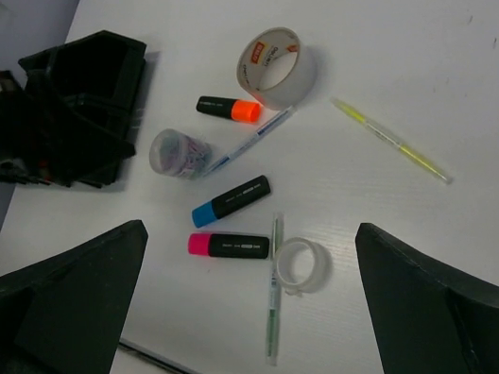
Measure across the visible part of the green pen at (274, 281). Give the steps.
Physical size ≈ 15.4 cm
Opposite edges: (271, 364), (278, 212)
Size in the image = sqrt((278 - 271)^2 + (364 - 212)^2) = 152 px
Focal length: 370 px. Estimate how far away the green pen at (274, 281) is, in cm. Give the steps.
Distance = focal length * physical size / size in the image = 370 * 15.4 / 152 = 37.5 cm
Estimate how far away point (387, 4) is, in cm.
41.2
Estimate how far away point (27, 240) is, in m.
0.676
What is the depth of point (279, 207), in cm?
41.3
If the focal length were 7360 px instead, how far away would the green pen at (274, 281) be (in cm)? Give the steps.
Distance = focal length * physical size / size in the image = 7360 * 15.4 / 152 = 745.7 cm
